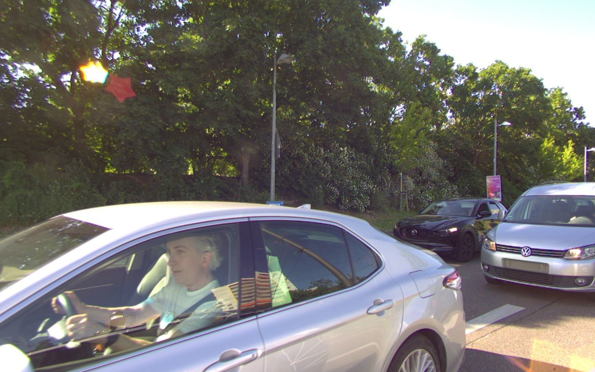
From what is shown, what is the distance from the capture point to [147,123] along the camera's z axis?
11.8 m

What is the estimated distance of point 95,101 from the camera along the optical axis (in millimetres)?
11231

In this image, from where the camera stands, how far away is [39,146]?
46.1 ft

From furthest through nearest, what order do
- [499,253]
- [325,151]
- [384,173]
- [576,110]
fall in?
[576,110] → [384,173] → [325,151] → [499,253]

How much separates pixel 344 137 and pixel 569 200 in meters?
15.9

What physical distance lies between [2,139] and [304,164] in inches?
522

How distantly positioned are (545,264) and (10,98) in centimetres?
1618

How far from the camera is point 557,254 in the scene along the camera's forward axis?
18.8 ft

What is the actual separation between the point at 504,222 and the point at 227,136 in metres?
11.6

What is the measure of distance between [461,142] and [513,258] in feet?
84.2

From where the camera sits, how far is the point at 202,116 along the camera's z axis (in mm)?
13650

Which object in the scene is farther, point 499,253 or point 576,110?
point 576,110

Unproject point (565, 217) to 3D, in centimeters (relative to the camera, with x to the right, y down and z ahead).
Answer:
(524, 59, 774)

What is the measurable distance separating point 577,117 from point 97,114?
58587 mm

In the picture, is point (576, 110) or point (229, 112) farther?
point (576, 110)

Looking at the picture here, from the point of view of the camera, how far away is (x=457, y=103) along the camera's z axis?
2869cm

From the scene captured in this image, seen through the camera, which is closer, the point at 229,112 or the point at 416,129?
the point at 229,112

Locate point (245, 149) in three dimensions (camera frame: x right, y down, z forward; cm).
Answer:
(-205, -136, 1498)

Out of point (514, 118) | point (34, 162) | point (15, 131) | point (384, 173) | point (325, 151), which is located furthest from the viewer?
point (514, 118)

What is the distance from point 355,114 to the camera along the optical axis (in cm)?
1615

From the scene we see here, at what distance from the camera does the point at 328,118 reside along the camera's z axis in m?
15.3

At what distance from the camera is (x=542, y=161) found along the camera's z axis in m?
36.8

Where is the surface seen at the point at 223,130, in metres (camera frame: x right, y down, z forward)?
(-2.73, -1.95, 13.97)
